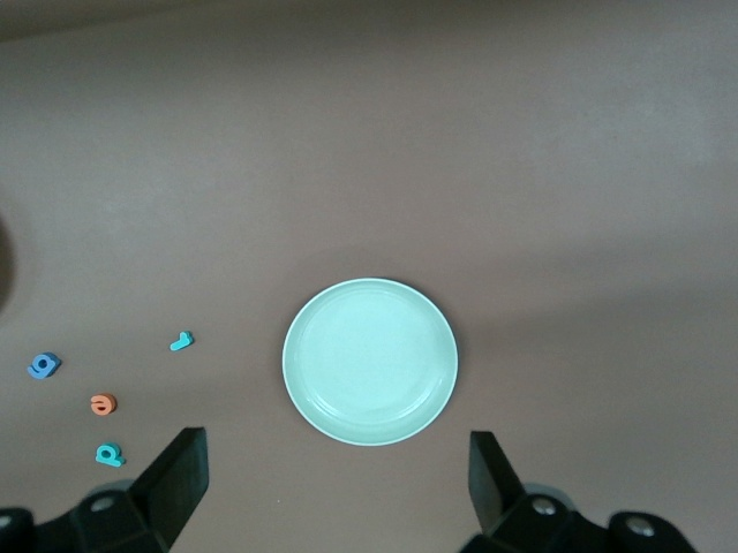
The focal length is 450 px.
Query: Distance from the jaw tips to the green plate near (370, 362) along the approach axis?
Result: 14.0 inches.
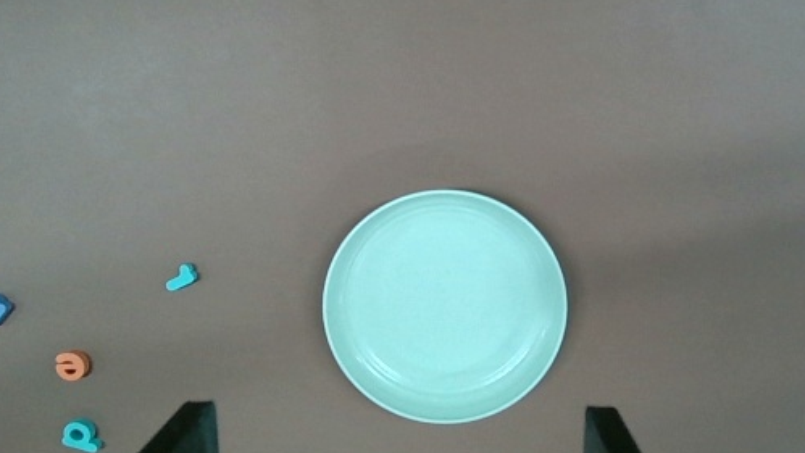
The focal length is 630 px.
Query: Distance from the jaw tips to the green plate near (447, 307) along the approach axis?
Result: 14.0 inches.
